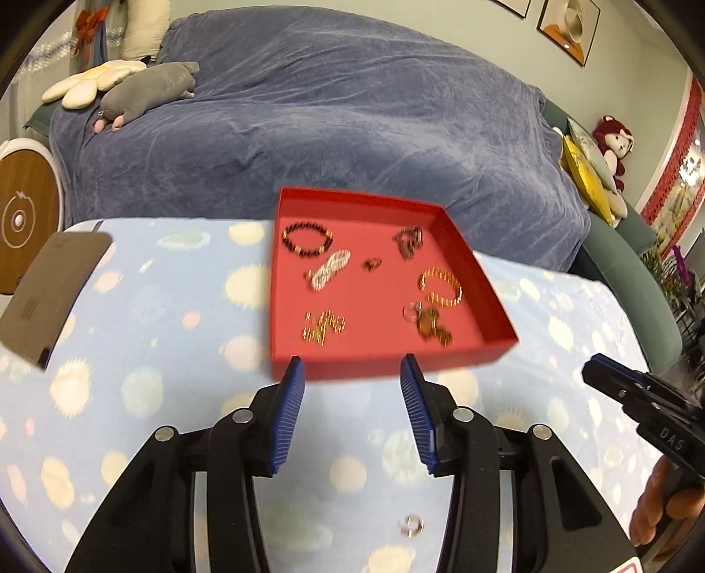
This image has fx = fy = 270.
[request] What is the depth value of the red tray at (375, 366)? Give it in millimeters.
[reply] About 217 millimeters
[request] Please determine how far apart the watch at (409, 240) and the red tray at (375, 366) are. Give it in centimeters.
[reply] About 22.7 centimeters
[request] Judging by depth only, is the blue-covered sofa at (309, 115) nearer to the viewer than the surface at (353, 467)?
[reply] Nope
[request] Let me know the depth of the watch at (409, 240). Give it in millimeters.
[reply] About 386 millimeters
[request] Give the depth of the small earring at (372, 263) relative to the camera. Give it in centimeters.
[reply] About 33.9 centimeters
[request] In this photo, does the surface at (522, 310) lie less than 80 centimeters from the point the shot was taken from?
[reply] Yep
